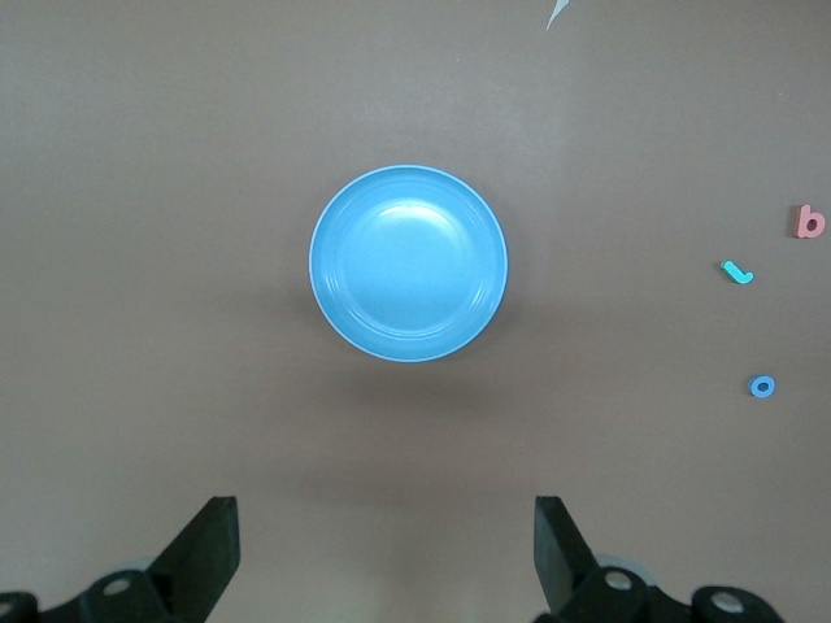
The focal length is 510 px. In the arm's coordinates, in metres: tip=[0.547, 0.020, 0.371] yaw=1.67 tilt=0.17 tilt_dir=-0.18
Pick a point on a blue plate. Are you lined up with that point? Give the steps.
Blue plate: at (407, 261)
Spot straight below the gripper: (426, 286)
Offset right in the picture ≈ -0.020 m
Offset up in the picture ≈ 0.026 m
Picture right, in the arm's axes = (cos(yaw), sin(yaw)) = (cos(1.67), sin(1.67)) = (-0.099, 0.995)
Picture up, in the arm's axes = (-sin(yaw), cos(yaw)) = (-0.995, -0.099)
Move = offset right × picture right + offset up × picture up = -0.020 × (-0.099, 0.995) + 0.026 × (-0.995, -0.099) = (-0.024, -0.022) m
New position = tip + move = (0.547, 0.020) + (-0.024, -0.022) = (0.523, -0.002) m
Distance to move = √((-0.024)² + (-0.022)²) = 0.033 m
Lined up (within 0.02 m)? 0.033 ≥ 0.02, so no
